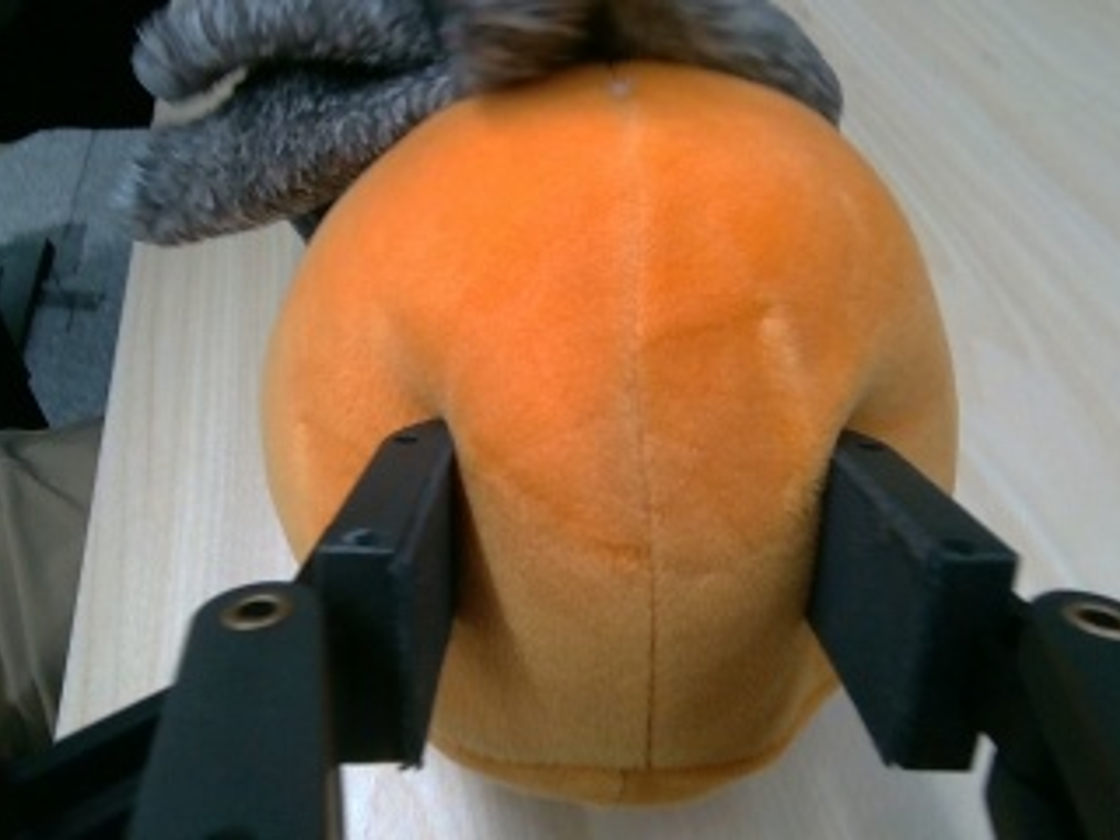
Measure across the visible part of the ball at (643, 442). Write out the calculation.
True span ≈ 9.3 cm
Opposite edges: (414, 134), (829, 690)
Span in the image = √((829 − 414)² + (690 − 134)²) = 694 px
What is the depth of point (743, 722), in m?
0.092
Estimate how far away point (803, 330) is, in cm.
8.6
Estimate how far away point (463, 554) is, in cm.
8.9
